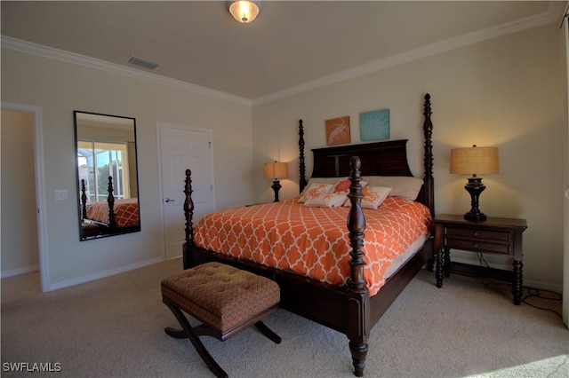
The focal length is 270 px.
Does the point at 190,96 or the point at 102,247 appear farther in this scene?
the point at 190,96

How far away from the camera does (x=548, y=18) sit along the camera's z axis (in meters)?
2.62

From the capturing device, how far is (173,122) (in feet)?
13.6

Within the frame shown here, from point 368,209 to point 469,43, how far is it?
7.16ft

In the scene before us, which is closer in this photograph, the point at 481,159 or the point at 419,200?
the point at 481,159

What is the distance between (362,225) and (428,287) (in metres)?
1.76

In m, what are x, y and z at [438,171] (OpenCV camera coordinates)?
(1.87, -0.21, 3.29)

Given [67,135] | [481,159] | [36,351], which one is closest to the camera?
[36,351]

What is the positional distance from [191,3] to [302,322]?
2872mm

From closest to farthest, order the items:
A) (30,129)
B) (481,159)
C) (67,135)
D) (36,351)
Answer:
1. (36,351)
2. (481,159)
3. (67,135)
4. (30,129)

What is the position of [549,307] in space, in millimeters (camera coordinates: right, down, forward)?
(2308, 1032, 2352)

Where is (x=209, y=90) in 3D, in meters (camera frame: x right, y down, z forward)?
(-1.26, -1.66, 4.52)

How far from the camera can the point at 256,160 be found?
5.29 meters

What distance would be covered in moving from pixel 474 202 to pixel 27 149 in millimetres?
5736

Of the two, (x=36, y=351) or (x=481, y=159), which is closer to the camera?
(x=36, y=351)

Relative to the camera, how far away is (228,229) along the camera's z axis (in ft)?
8.30

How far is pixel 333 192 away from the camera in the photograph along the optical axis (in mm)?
3441

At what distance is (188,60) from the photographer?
342 cm

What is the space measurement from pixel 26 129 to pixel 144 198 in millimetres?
1896

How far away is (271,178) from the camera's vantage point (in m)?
4.79

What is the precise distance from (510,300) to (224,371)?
2.58 metres

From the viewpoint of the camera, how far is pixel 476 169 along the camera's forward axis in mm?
2645

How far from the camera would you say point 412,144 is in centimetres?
347
